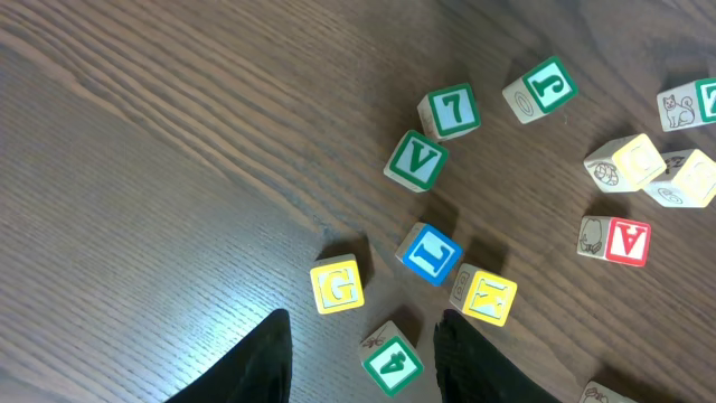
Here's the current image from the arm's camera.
What margin of depth does the point at (158, 261) have over the point at (457, 369) (centimeters)? Round it.
=> about 18 centimeters
does the camera sit more than 10 centimeters from the point at (359, 349)
(Y/N)
=> Y
Calculate the distance from the point at (102, 61) to the point at (158, 261). (in centimeters) Round it.
=> about 15 centimeters
What depth does the camera see the point at (534, 311) at (centimeters)? Round it.
=> about 27 centimeters
Guess how far the point at (102, 61) is from the lens. (in centimeters) Round it.
=> about 25 centimeters
Report the depth value at the point at (432, 78). (in centimeters) Round it.
=> about 27 centimeters
